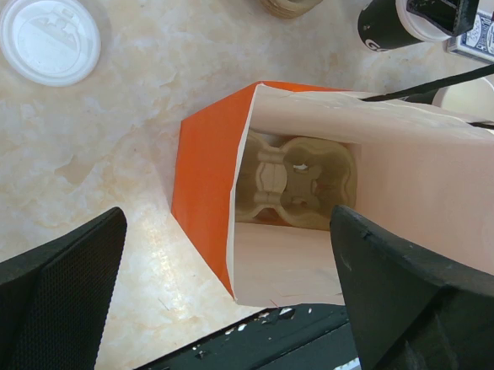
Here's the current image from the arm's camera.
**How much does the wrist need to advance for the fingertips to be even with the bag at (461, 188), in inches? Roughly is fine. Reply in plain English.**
The approach-axis offset between the TCP and the bag at (461, 188) is 3 inches.

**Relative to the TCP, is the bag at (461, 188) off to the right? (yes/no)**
Yes.

